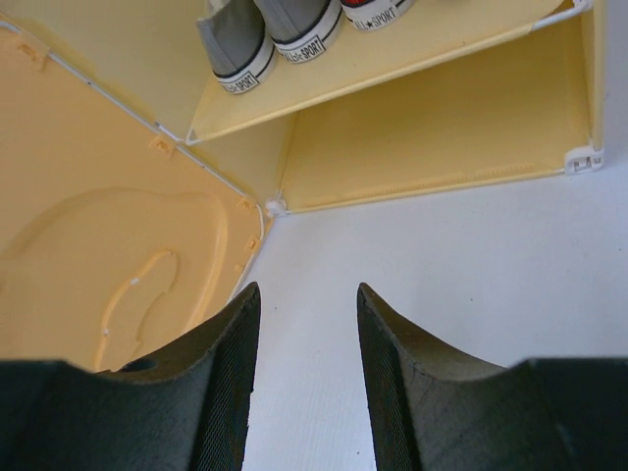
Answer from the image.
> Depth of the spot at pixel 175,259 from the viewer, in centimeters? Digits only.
43.2
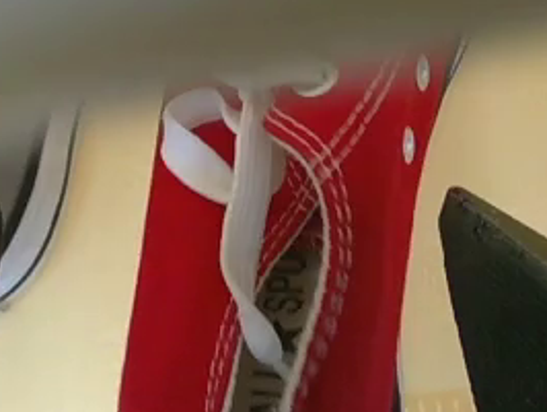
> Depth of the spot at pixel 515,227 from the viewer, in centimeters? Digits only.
12.7
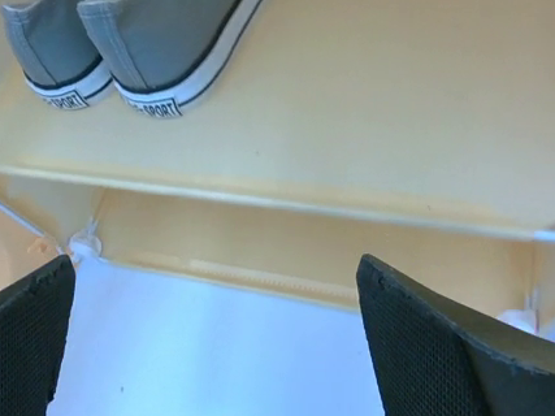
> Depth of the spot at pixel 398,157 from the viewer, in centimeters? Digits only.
24.2
